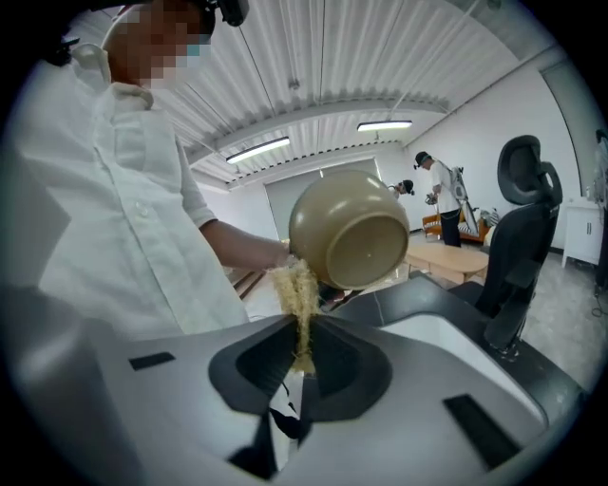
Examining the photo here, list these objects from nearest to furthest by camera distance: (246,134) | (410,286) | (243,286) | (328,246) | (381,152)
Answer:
1. (328,246)
2. (410,286)
3. (246,134)
4. (243,286)
5. (381,152)

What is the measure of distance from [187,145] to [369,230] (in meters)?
3.15

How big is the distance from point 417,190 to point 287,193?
12.369 feet

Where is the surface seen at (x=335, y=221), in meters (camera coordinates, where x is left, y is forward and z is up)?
(-0.018, 0.087, 0.014)

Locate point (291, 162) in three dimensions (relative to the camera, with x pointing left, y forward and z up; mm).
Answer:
(436, 3777, 2343)

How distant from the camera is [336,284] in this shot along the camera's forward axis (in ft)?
0.34

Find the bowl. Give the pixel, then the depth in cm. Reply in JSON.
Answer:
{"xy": [353, 235], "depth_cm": 8.7}

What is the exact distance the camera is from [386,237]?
0.09 m

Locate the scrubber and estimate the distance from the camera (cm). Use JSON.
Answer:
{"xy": [298, 289], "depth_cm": 11.2}

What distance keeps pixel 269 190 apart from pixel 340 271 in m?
4.34

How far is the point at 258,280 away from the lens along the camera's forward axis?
333.5cm

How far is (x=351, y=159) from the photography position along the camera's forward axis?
143.26 inches

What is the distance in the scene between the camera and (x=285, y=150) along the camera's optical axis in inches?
121.99

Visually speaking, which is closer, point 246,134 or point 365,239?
point 365,239

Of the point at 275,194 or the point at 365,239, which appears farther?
the point at 275,194

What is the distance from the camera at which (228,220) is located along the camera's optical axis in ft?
13.39

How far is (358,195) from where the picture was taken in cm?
8.7

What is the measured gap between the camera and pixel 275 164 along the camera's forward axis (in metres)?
3.75

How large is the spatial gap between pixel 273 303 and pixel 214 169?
10.973 feet
